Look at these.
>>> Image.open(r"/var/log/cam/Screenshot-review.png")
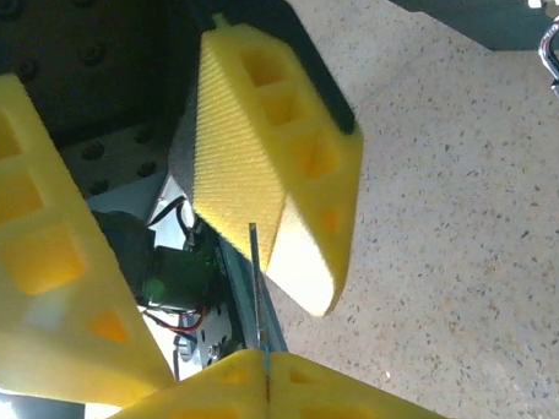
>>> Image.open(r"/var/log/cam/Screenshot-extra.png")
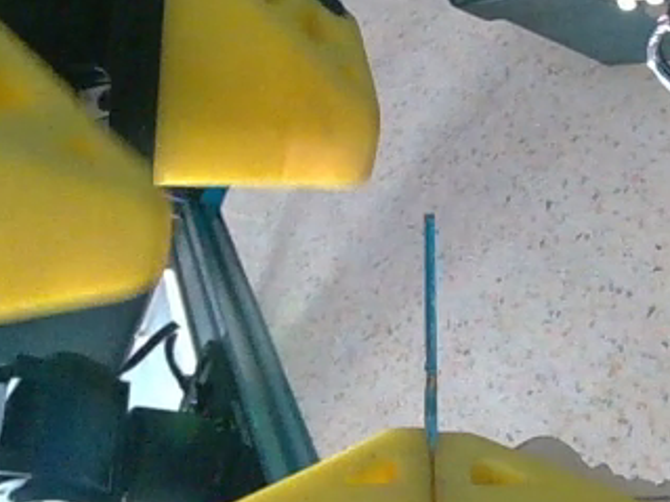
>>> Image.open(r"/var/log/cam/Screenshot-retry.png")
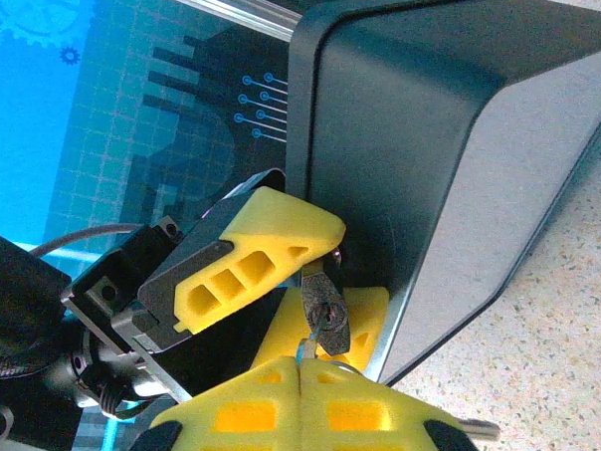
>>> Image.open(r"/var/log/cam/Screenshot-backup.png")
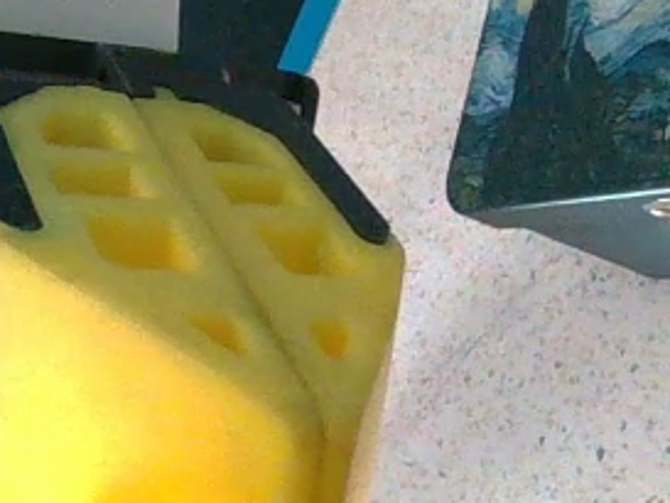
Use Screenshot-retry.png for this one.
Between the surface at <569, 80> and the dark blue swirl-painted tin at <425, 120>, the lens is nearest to the dark blue swirl-painted tin at <425, 120>.
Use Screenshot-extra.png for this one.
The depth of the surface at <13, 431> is 47.8 cm.
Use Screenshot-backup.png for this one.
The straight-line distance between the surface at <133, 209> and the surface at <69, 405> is 2.3 cm.
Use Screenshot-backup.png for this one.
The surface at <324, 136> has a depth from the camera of 59.2 cm.
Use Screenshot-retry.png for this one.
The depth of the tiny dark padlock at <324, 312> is 12.4 cm.
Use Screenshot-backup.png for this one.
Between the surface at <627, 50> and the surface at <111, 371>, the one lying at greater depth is the surface at <627, 50>.
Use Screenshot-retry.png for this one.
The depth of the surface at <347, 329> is 12.5 cm.
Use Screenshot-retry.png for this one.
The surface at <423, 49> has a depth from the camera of 10.9 cm.
